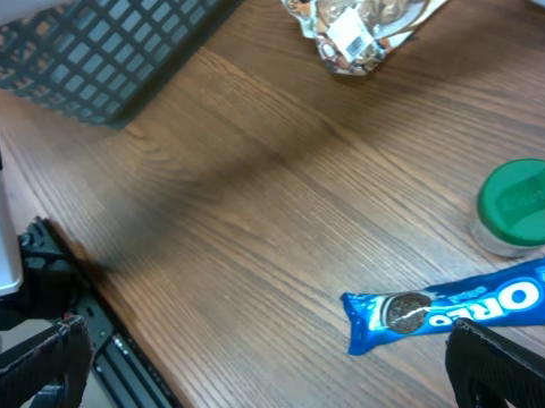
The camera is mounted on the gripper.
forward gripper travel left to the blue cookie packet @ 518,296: 6.6 inches.
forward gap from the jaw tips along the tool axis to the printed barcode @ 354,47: 15.8 inches.
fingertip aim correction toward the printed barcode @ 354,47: 4.0 inches to the right, 2.3 inches up.
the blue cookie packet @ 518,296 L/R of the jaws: Right.
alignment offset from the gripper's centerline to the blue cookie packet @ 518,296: 8.0 inches to the right, 4.8 inches down.
